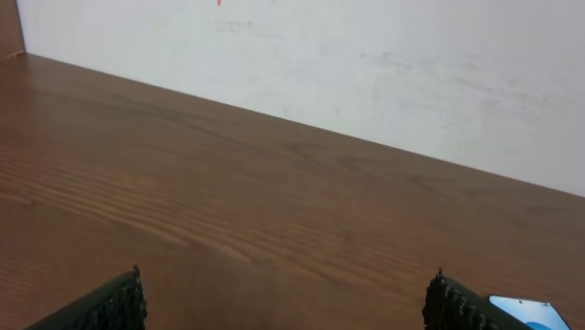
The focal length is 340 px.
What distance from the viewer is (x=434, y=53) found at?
0.536 metres

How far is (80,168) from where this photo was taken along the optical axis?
1.232 ft

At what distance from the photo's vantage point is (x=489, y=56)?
0.530 m

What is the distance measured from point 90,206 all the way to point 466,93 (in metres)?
0.557

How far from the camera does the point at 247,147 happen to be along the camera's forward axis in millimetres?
500

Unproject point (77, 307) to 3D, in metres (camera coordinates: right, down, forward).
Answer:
(-0.046, 0.030, 0.071)

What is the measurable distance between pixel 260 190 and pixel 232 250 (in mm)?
108

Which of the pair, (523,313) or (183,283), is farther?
(523,313)

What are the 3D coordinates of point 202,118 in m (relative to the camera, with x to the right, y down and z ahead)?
(-0.145, -0.075, 0.549)

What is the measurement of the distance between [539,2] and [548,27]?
0.041 meters

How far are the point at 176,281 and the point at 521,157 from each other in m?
0.605

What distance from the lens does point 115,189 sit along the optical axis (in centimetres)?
36.0

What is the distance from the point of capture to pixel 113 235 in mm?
306

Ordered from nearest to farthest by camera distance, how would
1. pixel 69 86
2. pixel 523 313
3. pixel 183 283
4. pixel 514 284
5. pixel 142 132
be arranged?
pixel 183 283
pixel 523 313
pixel 514 284
pixel 142 132
pixel 69 86

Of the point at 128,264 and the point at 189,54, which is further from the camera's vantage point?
the point at 189,54

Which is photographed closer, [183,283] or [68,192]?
[183,283]

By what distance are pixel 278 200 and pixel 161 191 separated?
5.25 inches

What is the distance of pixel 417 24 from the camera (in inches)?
20.48

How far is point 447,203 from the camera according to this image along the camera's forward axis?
0.491m

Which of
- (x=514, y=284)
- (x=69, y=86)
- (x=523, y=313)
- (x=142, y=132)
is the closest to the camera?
(x=523, y=313)

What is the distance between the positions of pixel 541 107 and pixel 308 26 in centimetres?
40.1

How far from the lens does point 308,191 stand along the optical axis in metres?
0.438

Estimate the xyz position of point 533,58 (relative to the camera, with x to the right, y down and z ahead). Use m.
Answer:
(0.367, -0.163, 0.524)
